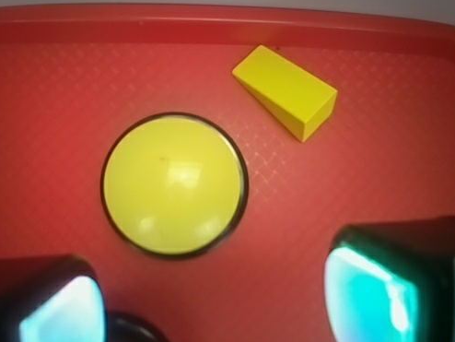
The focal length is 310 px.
### The arm must reach the small yellow wedge block at [293, 94], starting from the yellow button at [174, 175]; which direction across the image is that, left or right?
Right

### After a horizontal flip of the picture, which one should I tell a viewer is the leftmost, the small yellow wedge block at [293, 94] or the yellow button at [174, 175]?
The small yellow wedge block

